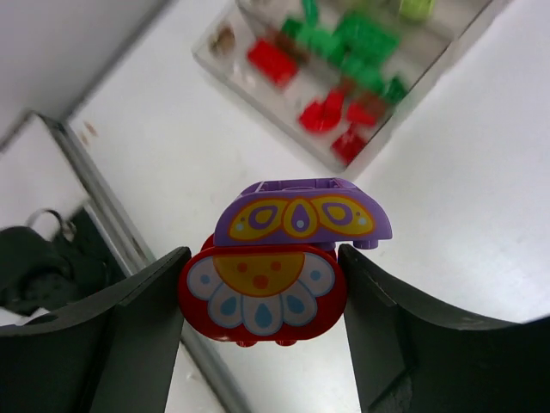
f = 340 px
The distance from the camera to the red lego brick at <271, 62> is 409 mm.
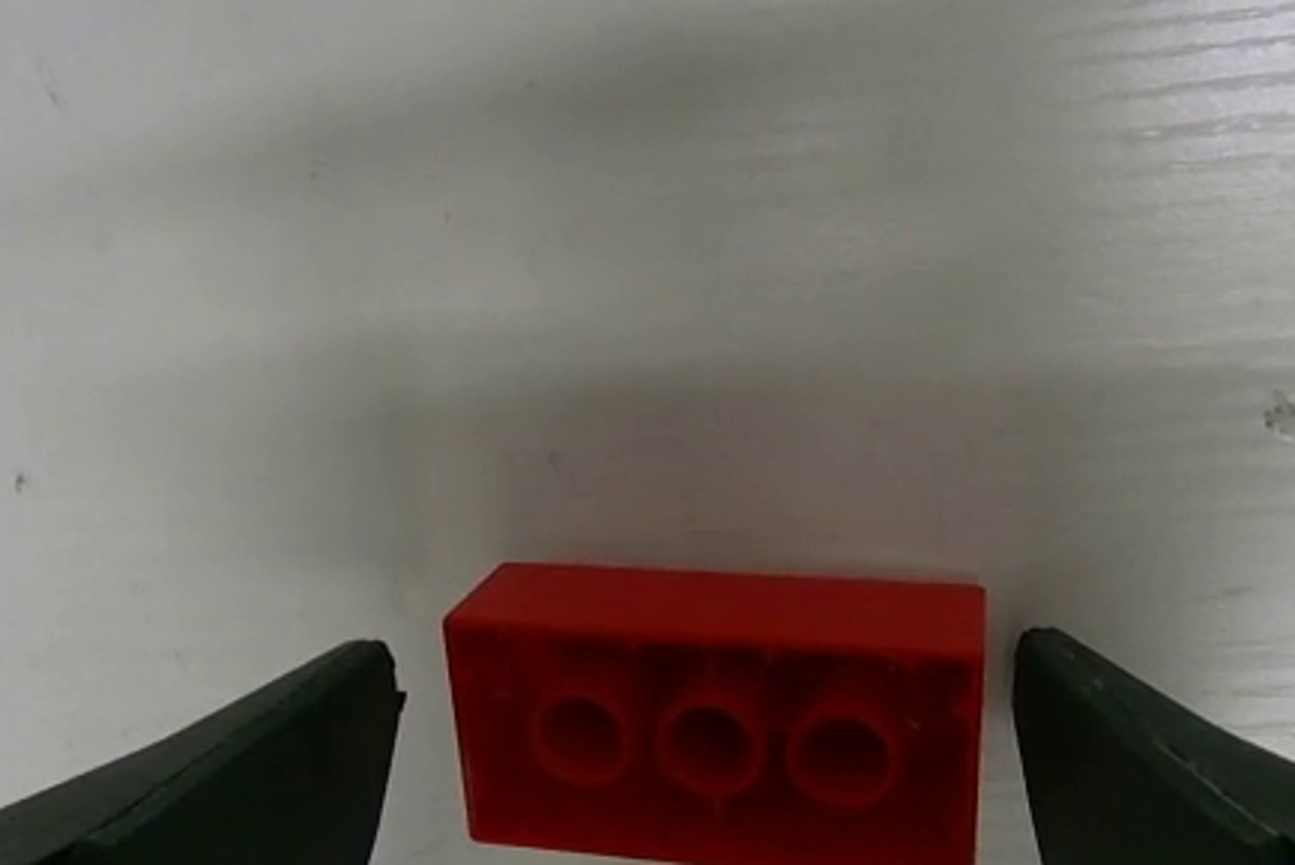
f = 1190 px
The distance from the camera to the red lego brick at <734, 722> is 142 mm.
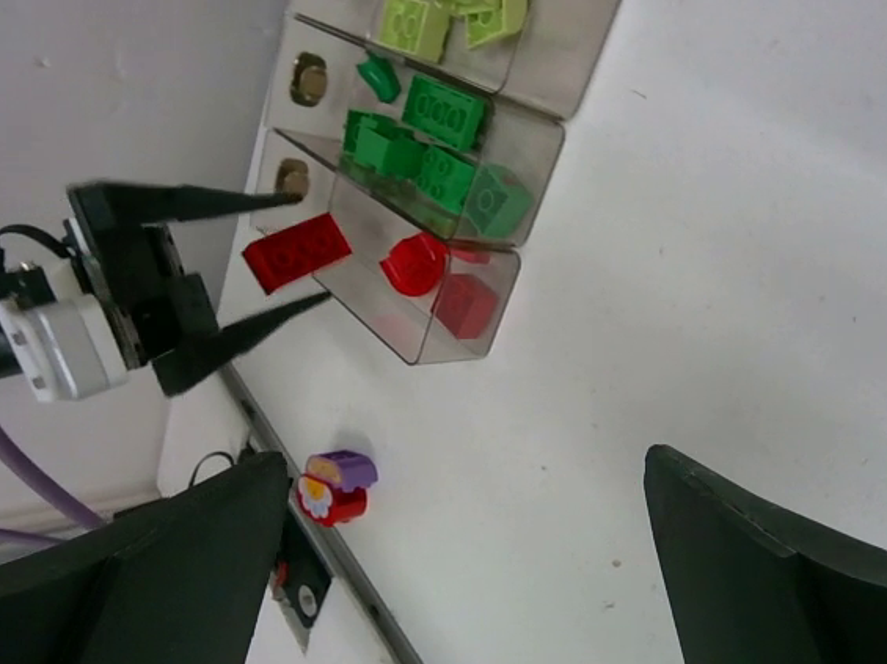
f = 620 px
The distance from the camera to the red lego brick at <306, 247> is 397 mm.
